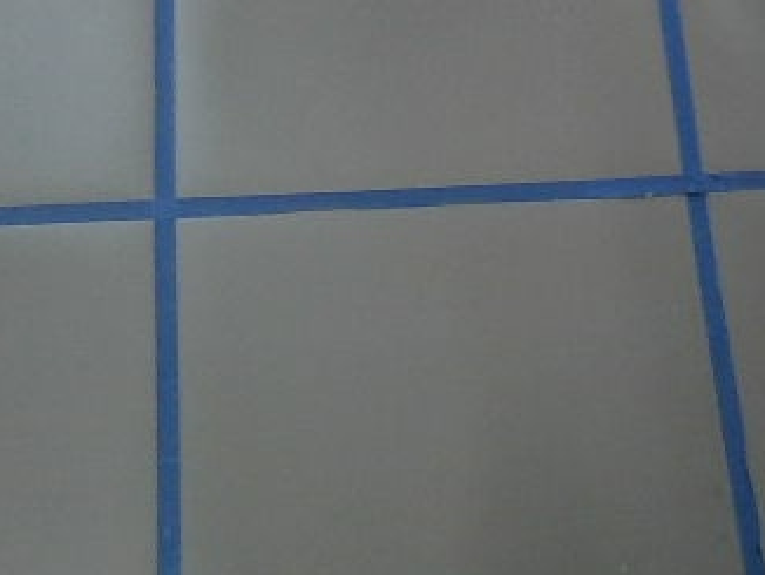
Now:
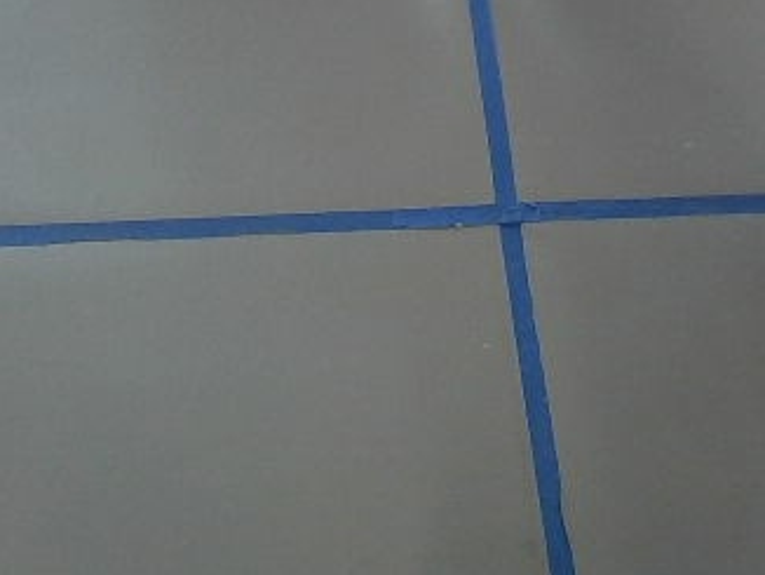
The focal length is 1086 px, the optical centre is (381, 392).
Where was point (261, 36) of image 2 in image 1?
[459, 14]
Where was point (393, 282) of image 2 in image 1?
[587, 249]
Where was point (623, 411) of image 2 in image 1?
out of view
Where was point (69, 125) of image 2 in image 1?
[288, 101]
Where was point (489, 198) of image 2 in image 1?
[676, 169]
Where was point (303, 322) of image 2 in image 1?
[507, 286]
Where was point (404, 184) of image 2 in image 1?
[596, 156]
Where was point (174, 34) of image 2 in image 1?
[379, 13]
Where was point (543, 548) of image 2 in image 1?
[729, 496]
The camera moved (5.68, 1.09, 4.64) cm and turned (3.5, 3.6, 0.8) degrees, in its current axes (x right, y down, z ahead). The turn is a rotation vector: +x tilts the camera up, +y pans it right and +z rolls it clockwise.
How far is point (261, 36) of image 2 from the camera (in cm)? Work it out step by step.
In image 1: (459, 14)
Lens distortion: small
Corrected for the turn = (459, 14) rotated by (-3.5, -3.6, -0.8) degrees = (385, 87)
Parallax in x = 385 − 261 = 124 px
Pixels from centre = 385 − 381 = 4 px
Depth = (focal length × move right − pixels from centre × move ahead) / parallax = (1086 × 5.68 − 4 × 4.64) / 124 = (6168.48 − 18.56) / 124 = 6149.92 / 124 = 49.6 cm
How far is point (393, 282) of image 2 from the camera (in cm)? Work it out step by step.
In image 1: (587, 249)
Lens distortion: small
Corrected for the turn = (587, 249) rotated by (-3.5, -3.6, -0.8) degrees = (514, 315)
Parallax in x = 514 − 393 = 121 px
Pixels from centre = 514 − 381 = 133 px
Depth = (focal length × move right − pixels from centre × move ahead) / parallax = (1086 × 5.68 − 133 × 4.64) / 121 = (6168.48 − 617.12) / 121 = 5551.36 / 121 = 45.9 cm
